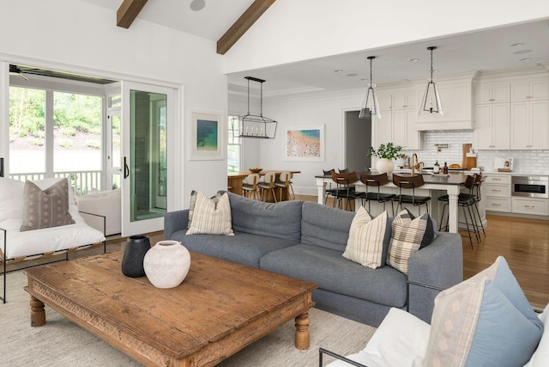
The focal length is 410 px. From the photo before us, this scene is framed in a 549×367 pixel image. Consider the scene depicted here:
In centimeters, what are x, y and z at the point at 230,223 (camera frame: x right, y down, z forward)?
(-43, 39, 391)

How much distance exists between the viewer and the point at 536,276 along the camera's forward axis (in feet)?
12.8

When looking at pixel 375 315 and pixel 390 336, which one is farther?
pixel 375 315

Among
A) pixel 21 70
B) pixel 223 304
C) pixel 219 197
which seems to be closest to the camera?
pixel 223 304

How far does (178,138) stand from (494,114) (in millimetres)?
5801

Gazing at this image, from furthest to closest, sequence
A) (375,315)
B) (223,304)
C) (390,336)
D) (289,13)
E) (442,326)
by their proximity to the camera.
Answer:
(289,13), (375,315), (223,304), (390,336), (442,326)

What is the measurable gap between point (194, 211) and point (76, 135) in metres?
5.78

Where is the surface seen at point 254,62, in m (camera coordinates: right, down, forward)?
(-0.31, -1.89, 6.32)

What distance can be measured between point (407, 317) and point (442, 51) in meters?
5.20

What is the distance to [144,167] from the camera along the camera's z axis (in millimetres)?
5797

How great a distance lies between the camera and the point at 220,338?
1.80m

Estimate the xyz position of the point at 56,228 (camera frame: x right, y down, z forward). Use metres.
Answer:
(-2.01, 0.41, 3.73)

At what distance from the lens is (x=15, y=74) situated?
6.49 m

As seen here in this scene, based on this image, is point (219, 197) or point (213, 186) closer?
point (219, 197)

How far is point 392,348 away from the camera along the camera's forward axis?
163 cm

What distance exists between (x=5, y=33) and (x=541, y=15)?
5485 mm

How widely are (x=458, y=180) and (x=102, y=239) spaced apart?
14.0ft

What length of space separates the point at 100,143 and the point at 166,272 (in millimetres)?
7344

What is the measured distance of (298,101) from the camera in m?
11.1

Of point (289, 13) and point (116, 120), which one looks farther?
point (116, 120)

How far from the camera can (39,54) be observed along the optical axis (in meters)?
4.54

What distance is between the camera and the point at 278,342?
254 centimetres

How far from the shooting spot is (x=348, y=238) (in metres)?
3.12
